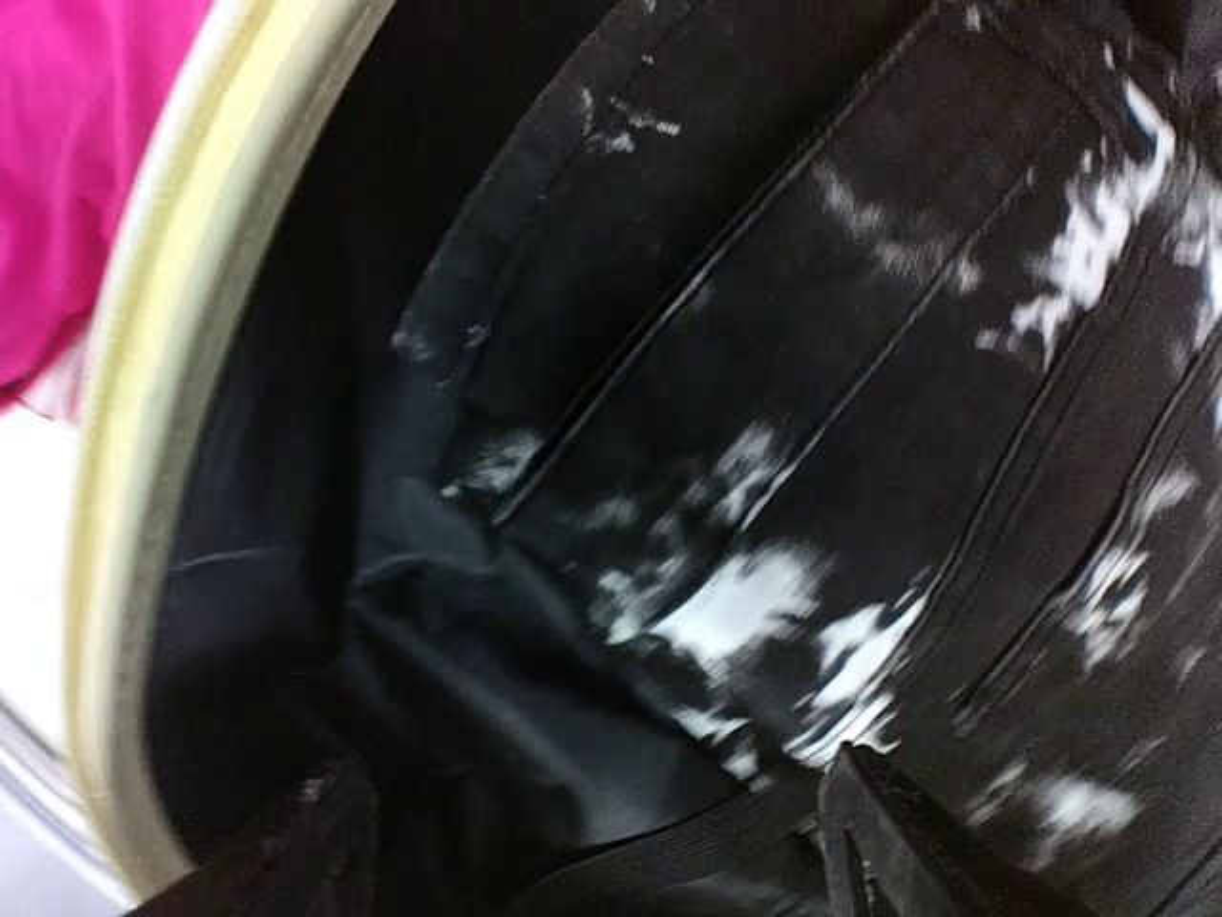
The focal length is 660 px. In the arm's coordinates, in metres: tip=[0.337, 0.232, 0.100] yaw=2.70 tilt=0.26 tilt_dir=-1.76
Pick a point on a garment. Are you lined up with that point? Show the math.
Garment: pixel (86, 65)
Where the gripper would land: (619, 598)
Offset right in the picture ~ -0.153 m
Offset up in the picture ~ 0.161 m
Picture right, in the arm's axes = (cos(yaw), sin(yaw)) = (cos(2.70), sin(2.70)) = (-0.904, 0.427)
Picture up, in the arm's axes = (-sin(yaw), cos(yaw)) = (-0.427, -0.904)
Move = offset right * picture right + offset up * picture up = -0.153 * (-0.904, 0.427) + 0.161 * (-0.427, -0.904) = (0.070, -0.211) m
Target = tip + move = (0.337, 0.232) + (0.070, -0.211) = (0.407, 0.021) m
Distance to move = sqrt(0.070**2 + (-0.211)**2) = 0.222 m
Lined up (within 0.02 m)? 0.222 >= 0.02, so no
